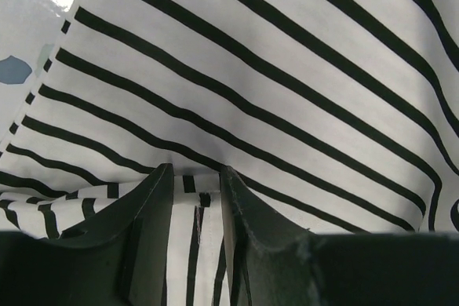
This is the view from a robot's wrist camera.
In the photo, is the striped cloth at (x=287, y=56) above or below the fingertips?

above

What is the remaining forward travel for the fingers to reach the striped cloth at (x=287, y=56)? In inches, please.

1.1

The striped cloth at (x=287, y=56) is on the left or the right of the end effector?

right

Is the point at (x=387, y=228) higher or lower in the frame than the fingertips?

lower

